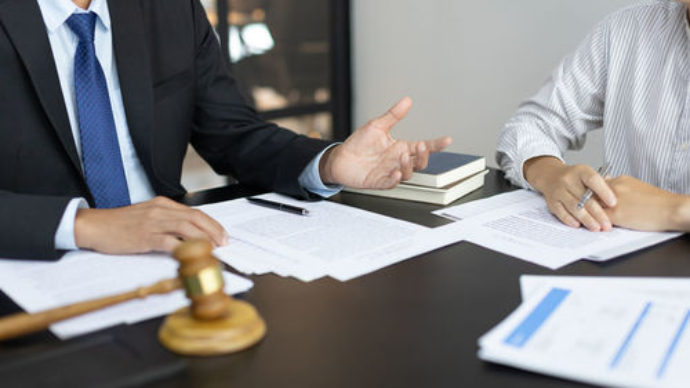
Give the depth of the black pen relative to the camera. Approximately 6 ft.
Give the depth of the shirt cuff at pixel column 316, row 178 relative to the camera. Approximately 6 ft.
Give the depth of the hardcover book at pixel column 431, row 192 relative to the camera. Approximately 6 ft.
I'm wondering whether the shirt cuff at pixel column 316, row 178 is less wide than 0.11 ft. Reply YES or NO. NO
